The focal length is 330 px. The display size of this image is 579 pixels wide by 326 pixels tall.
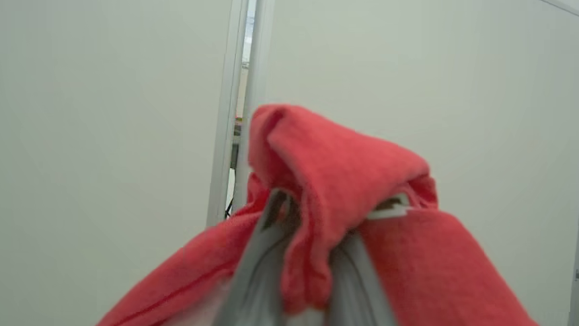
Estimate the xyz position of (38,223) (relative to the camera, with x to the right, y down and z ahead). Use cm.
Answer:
(-38.6, 9.3, 52.0)

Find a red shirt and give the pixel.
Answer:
(352, 173)

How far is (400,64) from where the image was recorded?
69.9 cm

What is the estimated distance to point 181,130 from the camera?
1.917ft

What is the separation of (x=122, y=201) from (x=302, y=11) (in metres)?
0.47

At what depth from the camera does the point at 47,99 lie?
20.40 inches

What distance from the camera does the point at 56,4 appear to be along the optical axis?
0.52 metres

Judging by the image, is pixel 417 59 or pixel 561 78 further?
pixel 561 78

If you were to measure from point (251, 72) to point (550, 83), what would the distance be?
80.3 centimetres

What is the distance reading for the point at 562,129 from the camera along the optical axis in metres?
0.85

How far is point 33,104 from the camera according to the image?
51.3cm

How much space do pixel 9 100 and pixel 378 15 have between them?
2.166 feet

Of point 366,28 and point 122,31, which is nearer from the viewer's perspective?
point 122,31

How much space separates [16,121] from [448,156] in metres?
0.81

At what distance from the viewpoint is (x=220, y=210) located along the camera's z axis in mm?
612

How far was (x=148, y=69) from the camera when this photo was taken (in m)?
0.56

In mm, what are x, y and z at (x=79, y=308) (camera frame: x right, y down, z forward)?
(-339, 234, 540)

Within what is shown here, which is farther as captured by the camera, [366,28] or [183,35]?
[366,28]
